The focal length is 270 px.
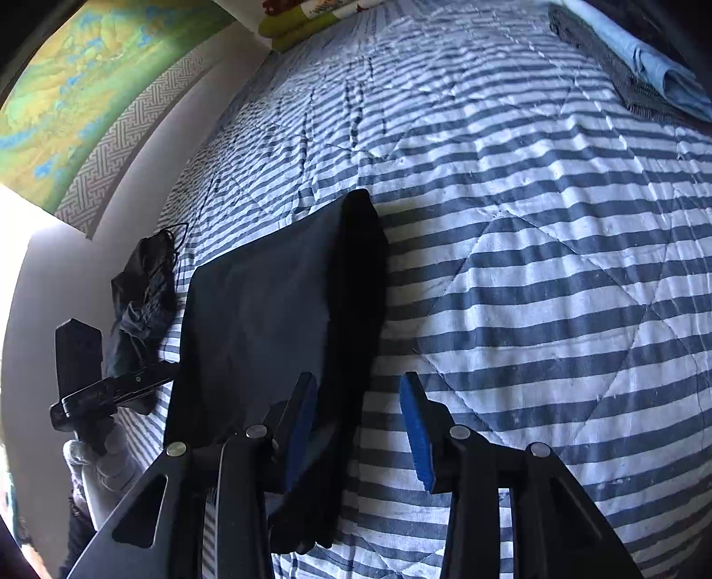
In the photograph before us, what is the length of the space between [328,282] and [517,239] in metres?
0.107

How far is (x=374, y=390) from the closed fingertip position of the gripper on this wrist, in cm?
2.9

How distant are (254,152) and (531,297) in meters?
0.428

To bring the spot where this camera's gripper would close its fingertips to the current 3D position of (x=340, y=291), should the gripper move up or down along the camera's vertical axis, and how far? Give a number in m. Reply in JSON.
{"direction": "up", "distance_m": 0.046}

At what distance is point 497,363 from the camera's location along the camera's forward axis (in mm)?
118

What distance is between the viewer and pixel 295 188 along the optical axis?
0.252 metres

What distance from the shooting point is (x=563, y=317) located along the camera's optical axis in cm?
10.5

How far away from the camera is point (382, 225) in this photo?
0.180 m

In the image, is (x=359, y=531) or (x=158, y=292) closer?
(x=359, y=531)

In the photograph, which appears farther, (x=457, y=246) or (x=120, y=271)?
(x=120, y=271)

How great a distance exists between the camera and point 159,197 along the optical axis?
26.05 inches

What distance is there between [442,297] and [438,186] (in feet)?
0.253

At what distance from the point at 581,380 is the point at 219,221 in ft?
1.382

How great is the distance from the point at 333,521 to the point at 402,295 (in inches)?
5.87

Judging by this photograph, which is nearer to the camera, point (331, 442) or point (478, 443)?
point (478, 443)

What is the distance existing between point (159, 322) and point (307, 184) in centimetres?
30.3

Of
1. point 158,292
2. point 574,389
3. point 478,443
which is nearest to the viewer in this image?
point 478,443

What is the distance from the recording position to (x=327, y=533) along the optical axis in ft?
0.431

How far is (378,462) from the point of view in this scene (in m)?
0.137

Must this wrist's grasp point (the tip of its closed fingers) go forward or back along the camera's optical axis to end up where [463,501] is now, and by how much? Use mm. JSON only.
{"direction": "back", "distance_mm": 80}

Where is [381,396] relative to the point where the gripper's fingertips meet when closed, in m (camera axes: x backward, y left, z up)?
(-0.022, -0.013, -0.013)

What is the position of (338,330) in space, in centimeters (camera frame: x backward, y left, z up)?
(-14.5, 0.9, -1.1)

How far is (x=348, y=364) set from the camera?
150 millimetres

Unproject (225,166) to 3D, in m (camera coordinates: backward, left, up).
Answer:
(-0.424, 0.244, 0.268)

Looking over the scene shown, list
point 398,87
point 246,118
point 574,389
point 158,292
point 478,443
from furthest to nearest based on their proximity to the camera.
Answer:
point 246,118 → point 158,292 → point 398,87 → point 574,389 → point 478,443

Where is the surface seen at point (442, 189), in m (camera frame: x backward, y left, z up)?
(-0.161, -0.057, 0.078)

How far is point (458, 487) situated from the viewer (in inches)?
2.18
